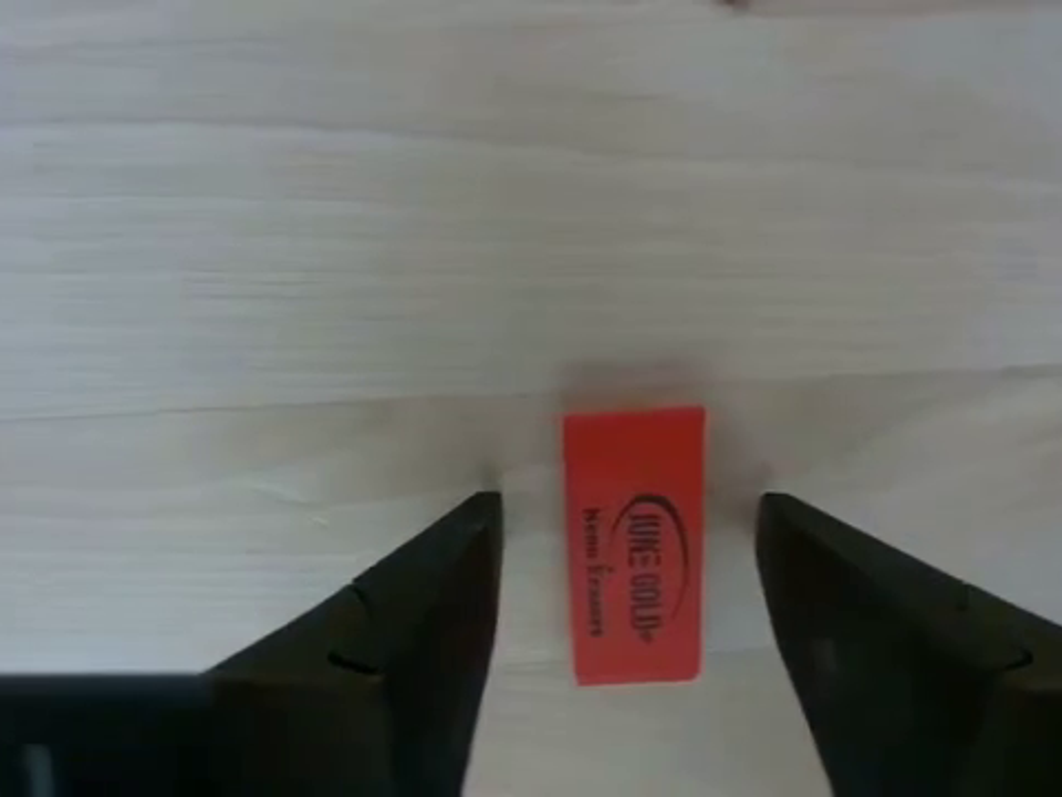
1. How wide is the small red eraser, for grasping purposes? Give it in cm.
2.0
2. Could you estimate how far the small red eraser is from the camera? Give it in cm.
9.9
